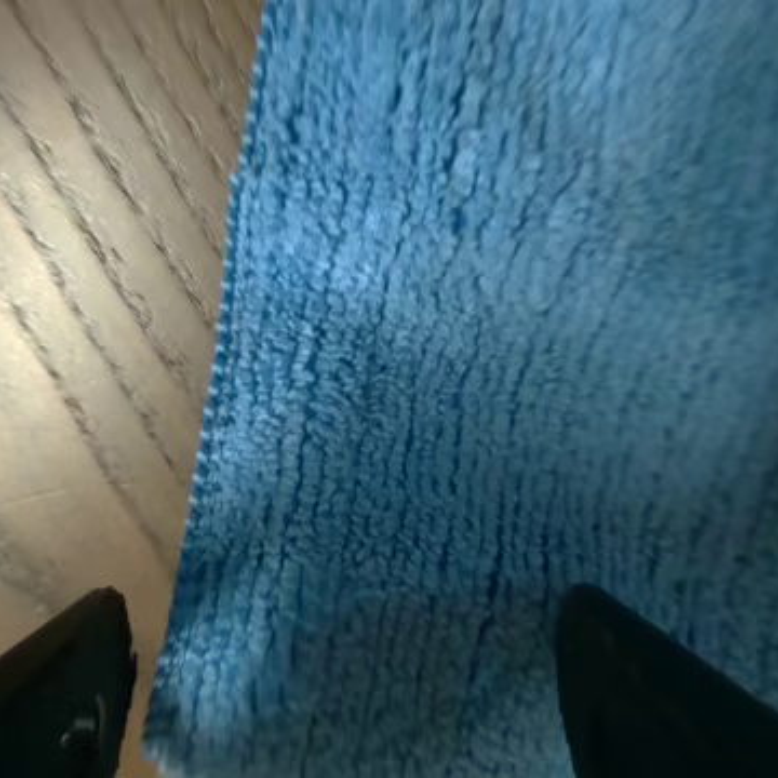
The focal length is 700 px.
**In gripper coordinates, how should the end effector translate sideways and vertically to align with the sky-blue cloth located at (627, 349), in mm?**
38mm to the right; 38mm up

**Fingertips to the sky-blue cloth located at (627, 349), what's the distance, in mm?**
55mm

